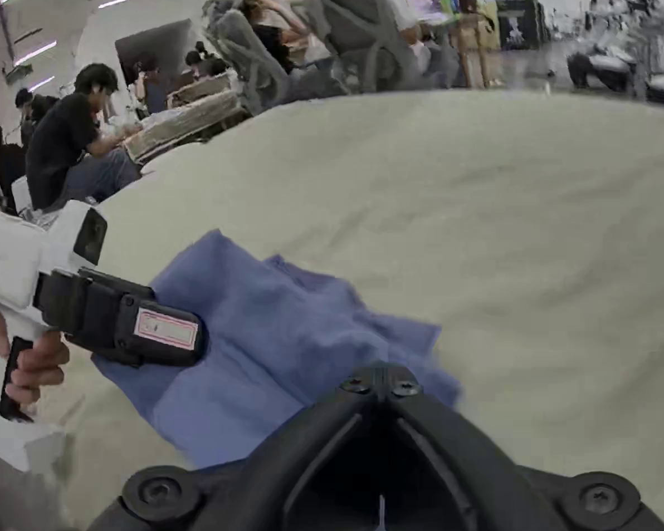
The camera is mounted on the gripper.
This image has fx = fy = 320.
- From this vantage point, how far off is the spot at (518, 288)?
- About 23.4 cm.
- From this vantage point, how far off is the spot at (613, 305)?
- About 18.4 cm.
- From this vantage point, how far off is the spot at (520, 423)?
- About 15.7 cm.
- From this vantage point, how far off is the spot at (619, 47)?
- About 187.6 cm.
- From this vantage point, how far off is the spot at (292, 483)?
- About 5.9 cm.
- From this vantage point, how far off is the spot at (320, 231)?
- About 38.5 cm.
